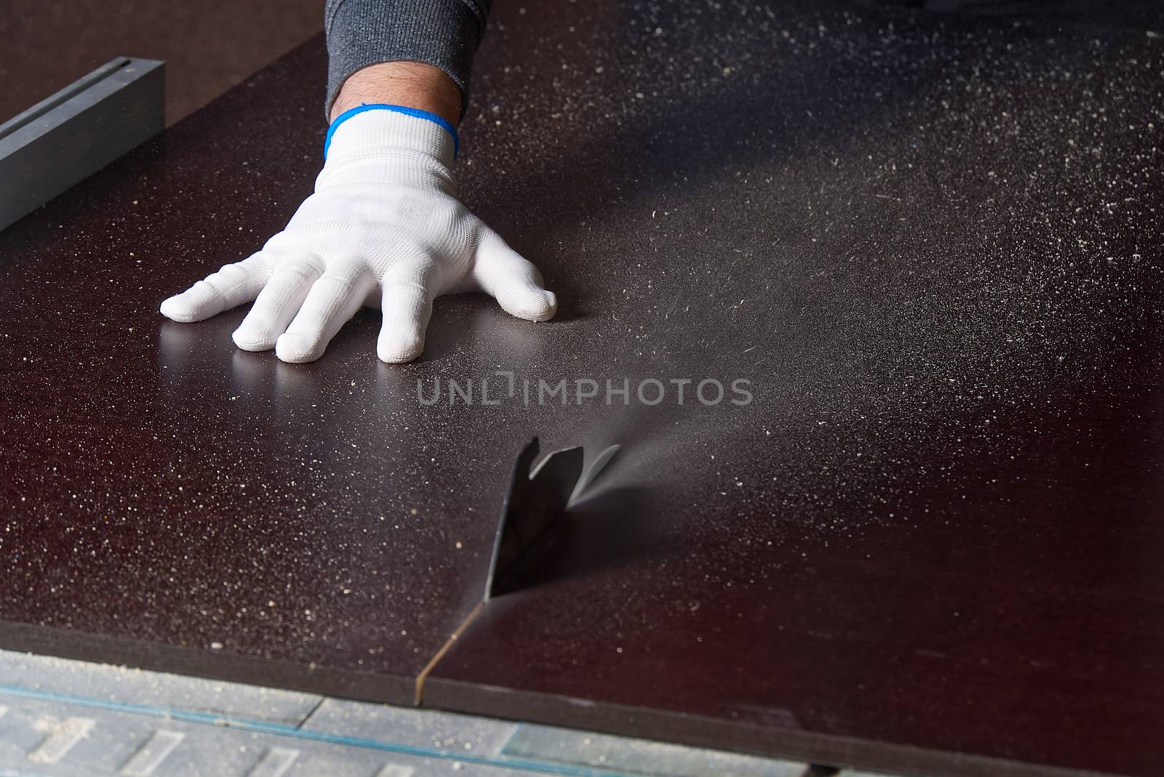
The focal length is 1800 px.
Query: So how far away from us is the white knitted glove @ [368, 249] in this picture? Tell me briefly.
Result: 97.6 cm from the camera.
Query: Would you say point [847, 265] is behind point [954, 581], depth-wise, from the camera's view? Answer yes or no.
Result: Yes.
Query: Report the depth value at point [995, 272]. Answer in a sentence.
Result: It's 105.5 cm away.
